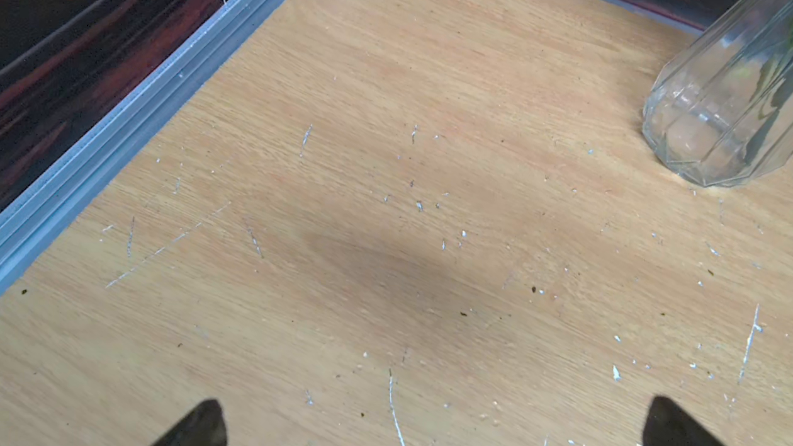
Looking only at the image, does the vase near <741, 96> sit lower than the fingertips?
no
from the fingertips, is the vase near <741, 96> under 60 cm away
yes
